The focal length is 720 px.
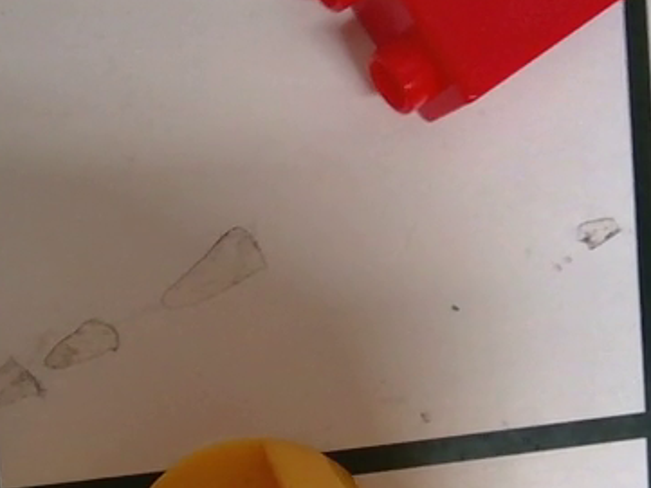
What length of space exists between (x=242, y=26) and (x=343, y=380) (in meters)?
0.052

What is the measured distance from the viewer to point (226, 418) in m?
0.099

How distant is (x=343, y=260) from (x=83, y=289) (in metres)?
0.036

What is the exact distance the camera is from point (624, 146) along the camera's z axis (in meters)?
0.111

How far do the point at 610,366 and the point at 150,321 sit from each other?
0.069 metres

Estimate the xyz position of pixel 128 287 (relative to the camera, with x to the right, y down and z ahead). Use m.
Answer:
(-0.027, 0.006, 0.096)

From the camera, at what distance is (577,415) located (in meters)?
0.110

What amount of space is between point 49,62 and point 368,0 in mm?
43

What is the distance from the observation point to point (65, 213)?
0.311 feet

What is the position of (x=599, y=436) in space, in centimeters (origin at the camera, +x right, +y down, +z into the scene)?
(4.2, 2.9, 11.0)

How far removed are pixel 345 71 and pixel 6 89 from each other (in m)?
0.046

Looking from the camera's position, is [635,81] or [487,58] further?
[635,81]

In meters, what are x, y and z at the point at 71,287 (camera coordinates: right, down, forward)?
(-0.035, 0.006, 0.095)

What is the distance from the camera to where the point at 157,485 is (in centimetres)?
8.8

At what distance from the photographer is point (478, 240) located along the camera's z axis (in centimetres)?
10.7

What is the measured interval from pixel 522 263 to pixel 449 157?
0.062 ft

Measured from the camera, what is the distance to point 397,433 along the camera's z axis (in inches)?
4.09

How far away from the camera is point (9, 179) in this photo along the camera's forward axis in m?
0.093

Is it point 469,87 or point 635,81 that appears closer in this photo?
point 469,87

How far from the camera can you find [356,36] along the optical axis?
0.338 feet
